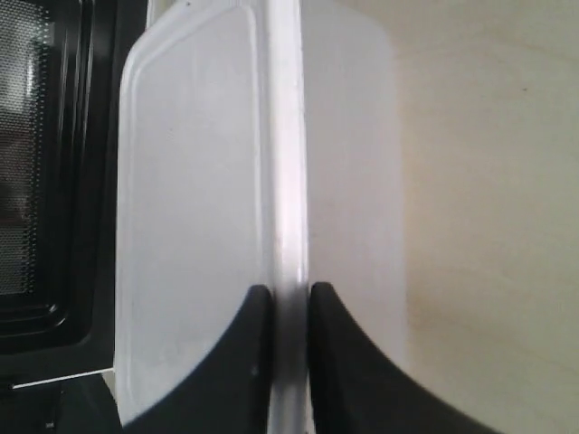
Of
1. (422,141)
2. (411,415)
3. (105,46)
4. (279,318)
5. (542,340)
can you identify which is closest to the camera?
(411,415)

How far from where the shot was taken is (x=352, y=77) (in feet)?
0.629

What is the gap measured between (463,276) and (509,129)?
4.9cm

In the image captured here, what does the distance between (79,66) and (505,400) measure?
31.9cm

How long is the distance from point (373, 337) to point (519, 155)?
0.087m

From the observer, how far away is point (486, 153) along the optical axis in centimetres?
14.5

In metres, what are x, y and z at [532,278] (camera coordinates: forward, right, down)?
(0.132, 0.071, 0.024)

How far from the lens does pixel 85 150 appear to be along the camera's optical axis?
32.9 centimetres

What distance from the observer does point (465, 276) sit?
0.148 m

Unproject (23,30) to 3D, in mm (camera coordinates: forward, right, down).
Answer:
(309, -182, -115)

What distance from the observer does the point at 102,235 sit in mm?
348

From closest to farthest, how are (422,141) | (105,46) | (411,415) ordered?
(411,415) < (422,141) < (105,46)

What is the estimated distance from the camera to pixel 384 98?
0.179 m

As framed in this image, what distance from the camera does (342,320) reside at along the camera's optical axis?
0.314 feet

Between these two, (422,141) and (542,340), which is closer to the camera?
(542,340)

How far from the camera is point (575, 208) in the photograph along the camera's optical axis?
0.123 m

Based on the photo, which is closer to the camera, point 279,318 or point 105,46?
point 279,318

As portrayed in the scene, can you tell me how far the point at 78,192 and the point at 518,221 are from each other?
0.302 m

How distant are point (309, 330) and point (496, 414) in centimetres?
7.7

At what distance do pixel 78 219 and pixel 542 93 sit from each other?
0.315 metres

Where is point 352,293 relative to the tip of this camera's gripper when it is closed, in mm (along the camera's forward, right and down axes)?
(65, 27, 8)

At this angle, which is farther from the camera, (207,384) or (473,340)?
(473,340)

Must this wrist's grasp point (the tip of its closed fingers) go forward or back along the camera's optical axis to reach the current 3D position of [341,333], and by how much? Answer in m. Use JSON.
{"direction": "back", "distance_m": 0.030}

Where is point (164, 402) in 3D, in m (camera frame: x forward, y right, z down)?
(0.066, -0.018, 0.030)

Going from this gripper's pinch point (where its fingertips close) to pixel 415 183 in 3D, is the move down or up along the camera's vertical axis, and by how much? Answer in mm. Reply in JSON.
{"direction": "up", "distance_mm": 37}

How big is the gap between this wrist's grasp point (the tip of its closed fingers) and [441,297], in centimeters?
6.4

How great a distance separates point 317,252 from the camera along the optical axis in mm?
198
